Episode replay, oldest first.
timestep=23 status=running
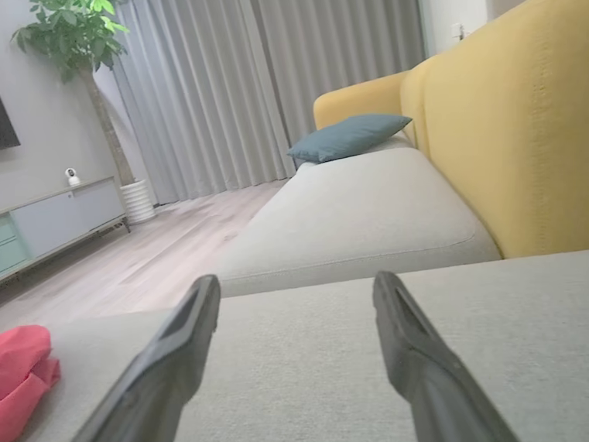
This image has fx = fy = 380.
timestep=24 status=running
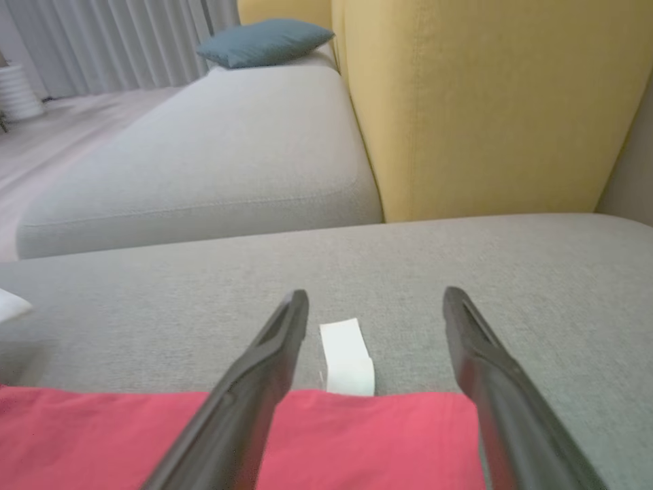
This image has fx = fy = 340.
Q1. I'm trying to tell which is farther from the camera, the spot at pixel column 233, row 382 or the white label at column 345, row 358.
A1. The white label at column 345, row 358

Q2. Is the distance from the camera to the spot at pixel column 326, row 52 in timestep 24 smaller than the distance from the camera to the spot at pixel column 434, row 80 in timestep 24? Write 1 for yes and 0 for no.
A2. 0

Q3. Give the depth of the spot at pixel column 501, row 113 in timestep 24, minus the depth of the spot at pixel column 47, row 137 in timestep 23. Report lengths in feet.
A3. -8.9 feet

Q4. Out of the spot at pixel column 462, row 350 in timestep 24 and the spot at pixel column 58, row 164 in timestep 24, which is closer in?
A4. The spot at pixel column 462, row 350 in timestep 24

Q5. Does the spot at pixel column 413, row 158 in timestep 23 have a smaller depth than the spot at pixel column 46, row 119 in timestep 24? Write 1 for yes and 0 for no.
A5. 1

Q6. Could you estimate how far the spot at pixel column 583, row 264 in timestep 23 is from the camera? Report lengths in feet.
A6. 1.3 feet

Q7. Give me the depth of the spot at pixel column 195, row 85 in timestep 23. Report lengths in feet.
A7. 12.8 feet

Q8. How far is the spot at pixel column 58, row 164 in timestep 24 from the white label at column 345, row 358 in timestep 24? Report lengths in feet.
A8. 7.1 feet

